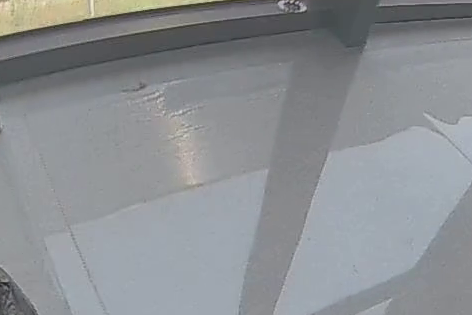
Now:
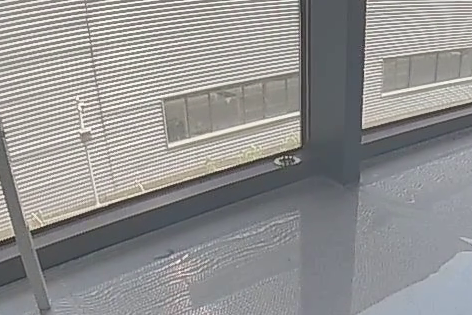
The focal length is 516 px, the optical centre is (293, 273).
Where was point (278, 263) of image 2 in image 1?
[254, 121]
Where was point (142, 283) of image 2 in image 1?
[103, 116]
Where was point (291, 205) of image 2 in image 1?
[284, 56]
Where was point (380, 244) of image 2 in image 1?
[367, 126]
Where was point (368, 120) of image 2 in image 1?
out of view
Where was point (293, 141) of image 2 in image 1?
out of view
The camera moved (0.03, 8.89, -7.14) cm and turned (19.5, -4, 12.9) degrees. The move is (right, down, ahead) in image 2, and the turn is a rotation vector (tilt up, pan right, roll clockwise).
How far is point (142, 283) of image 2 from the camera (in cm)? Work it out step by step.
Same point in image 1: (103, 116)
Lens distortion: too large to triangulate
Depth by eye ≈ 105.5 cm
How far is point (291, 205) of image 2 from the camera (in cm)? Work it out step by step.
Same point in image 1: (284, 56)
Lens distortion: too large to triangulate
Depth by eye ≈ 133.7 cm
